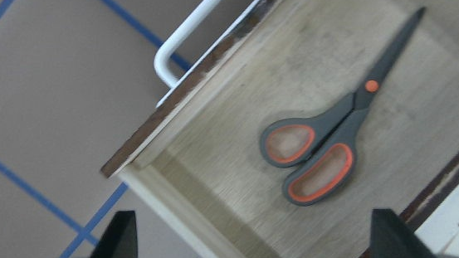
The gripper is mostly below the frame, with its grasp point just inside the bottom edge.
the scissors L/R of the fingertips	Right
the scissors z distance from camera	323 mm
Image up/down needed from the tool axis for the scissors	Up
